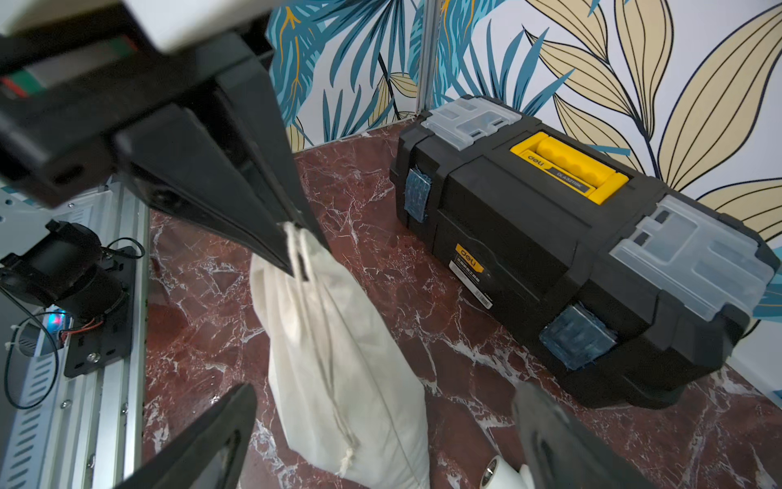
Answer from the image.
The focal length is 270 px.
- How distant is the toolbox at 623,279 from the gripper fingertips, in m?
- about 0.263 meters
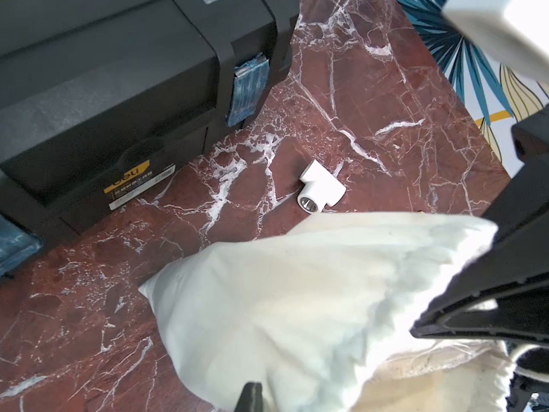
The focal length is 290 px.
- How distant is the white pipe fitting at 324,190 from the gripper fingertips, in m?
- about 0.326 meters
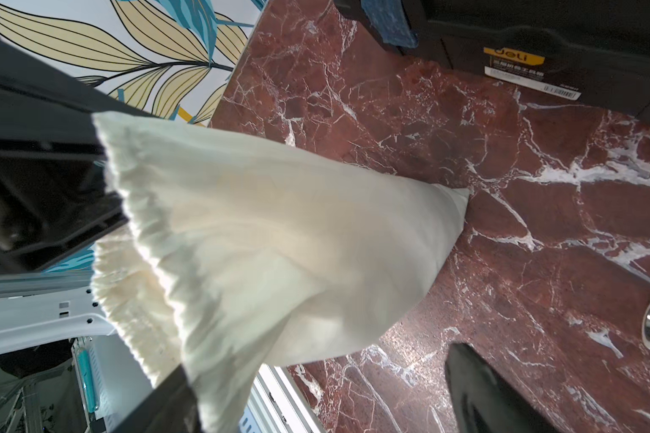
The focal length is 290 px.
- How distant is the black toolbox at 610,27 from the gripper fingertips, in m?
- about 0.237 meters
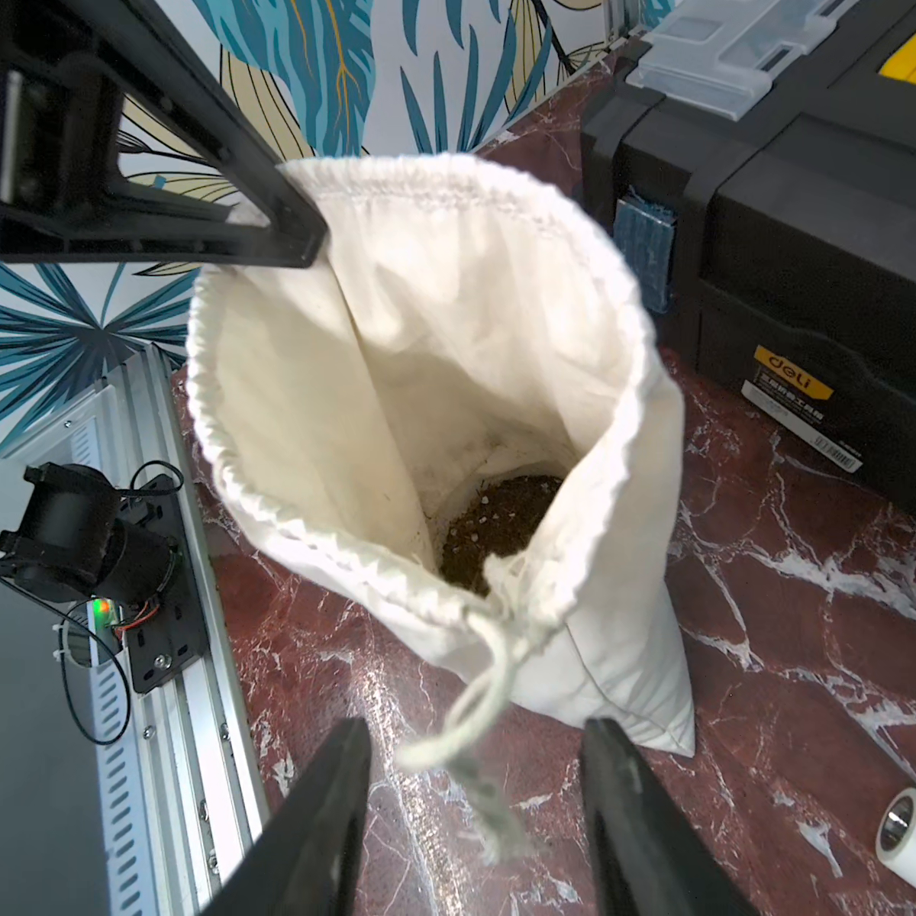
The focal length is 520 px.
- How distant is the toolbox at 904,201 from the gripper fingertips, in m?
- about 0.273 meters
